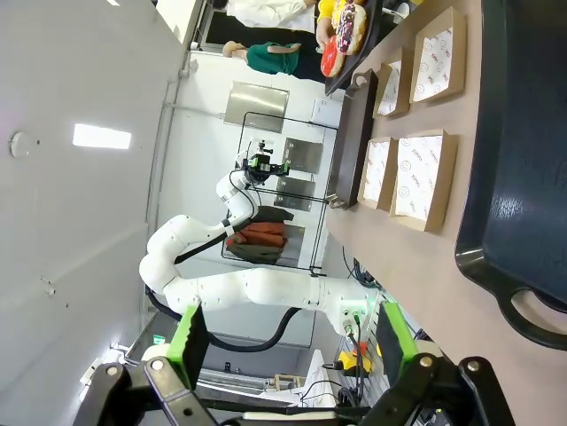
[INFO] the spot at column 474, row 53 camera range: 0.36 m
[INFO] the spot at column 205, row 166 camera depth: 4.28 m
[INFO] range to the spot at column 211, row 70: 4.18 m
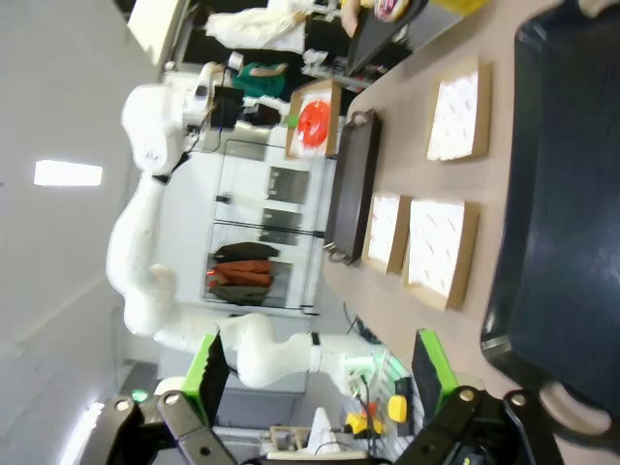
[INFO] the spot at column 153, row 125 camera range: 0.58 m
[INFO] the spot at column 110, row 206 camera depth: 3.32 m
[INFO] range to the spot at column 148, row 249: 0.74 m
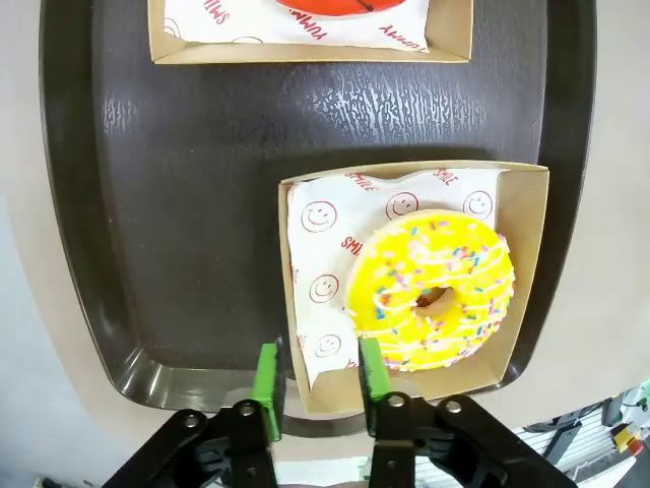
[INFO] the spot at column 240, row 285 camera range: 0.21 m
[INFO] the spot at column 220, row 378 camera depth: 0.23 m
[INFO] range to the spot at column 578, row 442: 0.63 m
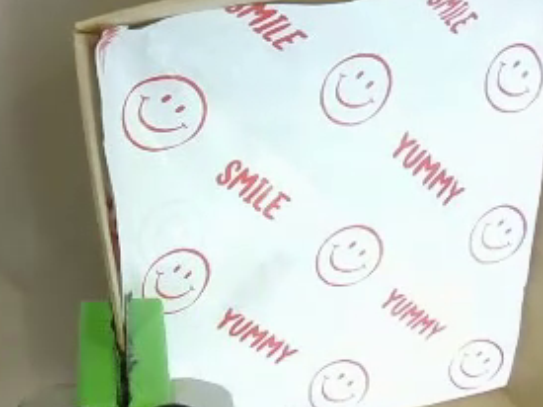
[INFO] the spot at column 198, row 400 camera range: 0.12 m
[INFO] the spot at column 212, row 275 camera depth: 0.17 m
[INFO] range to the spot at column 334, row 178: 0.16 m
